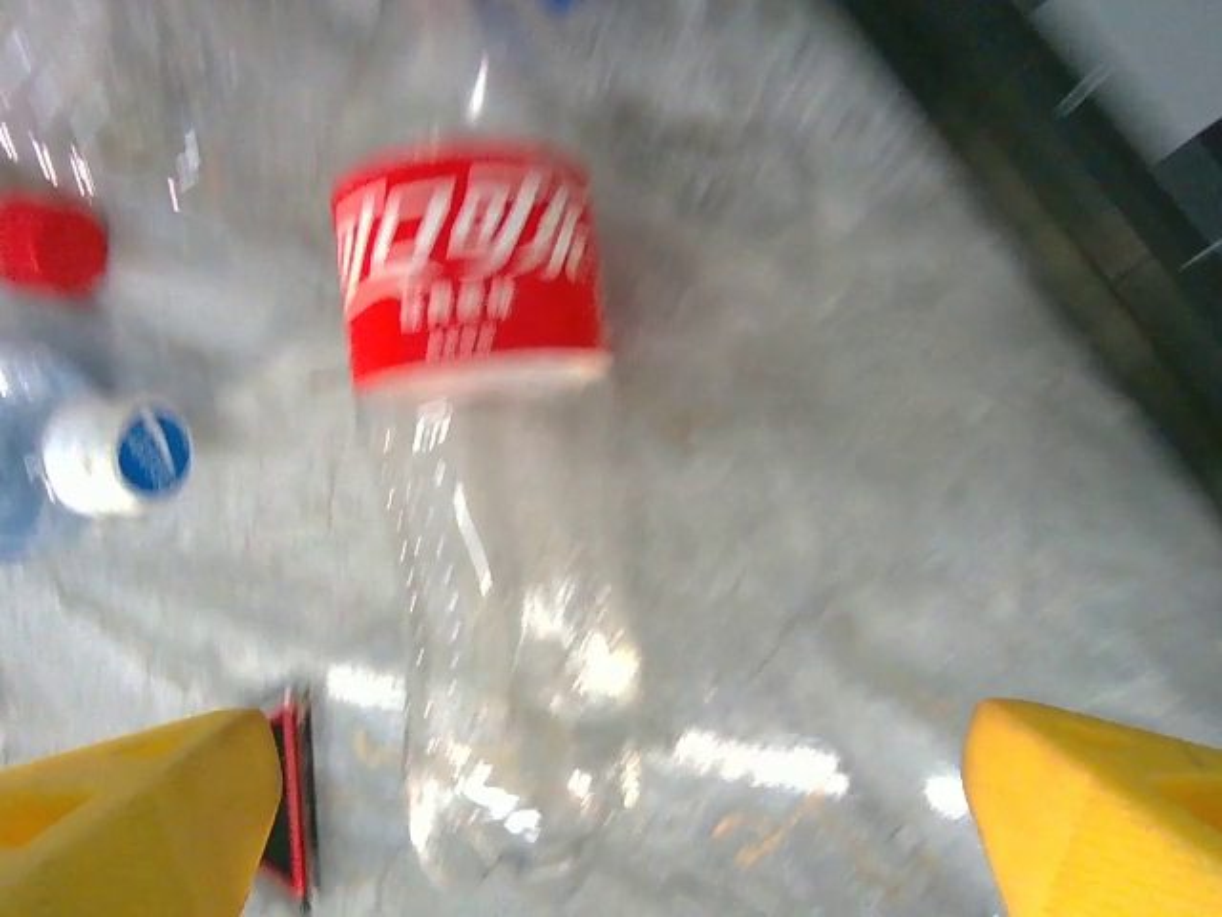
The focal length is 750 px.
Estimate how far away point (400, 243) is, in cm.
15.5
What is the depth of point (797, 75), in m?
0.196
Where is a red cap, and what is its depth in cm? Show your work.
Location: (52, 239)
Edge pixels: (47, 293), (57, 198)
Size in the image = sqrt((57 - 47)**2 + (293 - 198)**2) = 96 px
Actual size ~ 2.9 cm
Distance from the camera = focal length * actual size / size in the image = 750 * 2.9 / 96 = 22.7 cm
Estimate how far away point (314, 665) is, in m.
0.230
